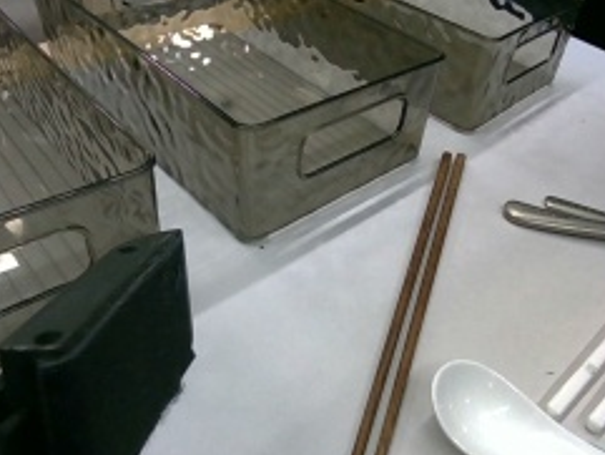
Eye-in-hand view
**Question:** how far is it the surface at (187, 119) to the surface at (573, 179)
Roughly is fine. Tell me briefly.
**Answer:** About 26 cm, straight-line.

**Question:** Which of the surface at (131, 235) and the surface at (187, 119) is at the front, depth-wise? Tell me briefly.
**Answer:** The surface at (131, 235) is in front.

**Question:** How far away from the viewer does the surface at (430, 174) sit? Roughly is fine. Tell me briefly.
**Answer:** Close to 36 cm.

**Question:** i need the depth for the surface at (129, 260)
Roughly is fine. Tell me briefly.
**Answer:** About 9 cm.

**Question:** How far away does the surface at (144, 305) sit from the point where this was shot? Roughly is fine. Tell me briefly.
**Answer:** It's roughly 8 cm from the lens.

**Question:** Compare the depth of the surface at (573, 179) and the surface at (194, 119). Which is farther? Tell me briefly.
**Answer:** I think the surface at (573, 179).

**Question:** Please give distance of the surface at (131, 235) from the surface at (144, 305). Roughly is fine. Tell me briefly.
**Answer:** Around 17 cm, point to point.

